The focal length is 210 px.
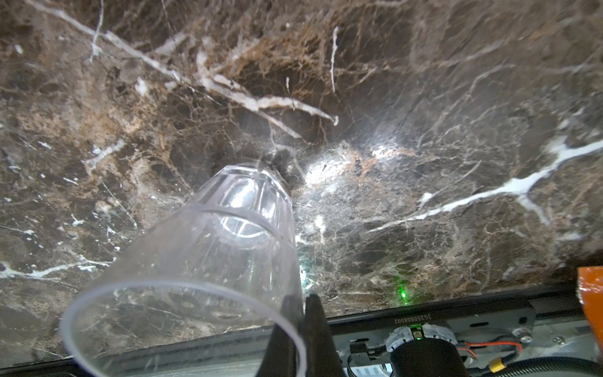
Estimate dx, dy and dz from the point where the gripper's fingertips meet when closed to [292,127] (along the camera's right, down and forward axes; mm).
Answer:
(-5, -84, 35)

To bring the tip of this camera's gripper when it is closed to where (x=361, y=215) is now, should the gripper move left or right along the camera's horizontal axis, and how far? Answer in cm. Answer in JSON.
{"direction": "right", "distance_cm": 4.6}

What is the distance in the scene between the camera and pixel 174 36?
111 millimetres

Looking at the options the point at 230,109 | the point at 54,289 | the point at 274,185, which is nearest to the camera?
the point at 230,109

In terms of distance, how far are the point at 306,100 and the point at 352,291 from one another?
168mm

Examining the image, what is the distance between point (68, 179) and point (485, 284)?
0.351 m

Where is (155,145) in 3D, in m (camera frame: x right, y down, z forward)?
(-0.098, -0.026, 0.142)

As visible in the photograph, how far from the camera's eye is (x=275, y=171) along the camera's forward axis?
0.475 feet

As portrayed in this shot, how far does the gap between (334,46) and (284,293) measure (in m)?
0.111

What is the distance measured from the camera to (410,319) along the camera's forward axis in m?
0.206

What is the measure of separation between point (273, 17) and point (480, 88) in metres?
0.114

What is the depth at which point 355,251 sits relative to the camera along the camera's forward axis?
6.93 inches

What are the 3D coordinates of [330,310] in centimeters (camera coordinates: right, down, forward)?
(3.0, 12.0, 21.9)

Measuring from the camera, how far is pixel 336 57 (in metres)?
0.110

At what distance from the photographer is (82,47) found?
0.382 feet

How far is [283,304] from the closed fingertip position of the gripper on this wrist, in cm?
2.3

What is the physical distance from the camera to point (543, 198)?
0.464 ft

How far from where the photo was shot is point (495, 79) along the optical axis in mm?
110

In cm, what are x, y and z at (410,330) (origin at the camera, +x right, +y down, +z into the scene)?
(10.4, 12.9, 20.1)

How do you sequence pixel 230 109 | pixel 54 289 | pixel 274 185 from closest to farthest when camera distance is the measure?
pixel 230 109 → pixel 274 185 → pixel 54 289

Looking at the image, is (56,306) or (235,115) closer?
(235,115)

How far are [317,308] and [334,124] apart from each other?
0.092 meters

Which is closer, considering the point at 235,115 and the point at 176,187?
the point at 235,115

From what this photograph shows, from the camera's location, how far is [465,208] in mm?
149

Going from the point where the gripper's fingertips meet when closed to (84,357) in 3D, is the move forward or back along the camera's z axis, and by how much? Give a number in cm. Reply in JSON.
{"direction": "back", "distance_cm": 2.8}

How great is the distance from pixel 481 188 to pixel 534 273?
0.105 metres
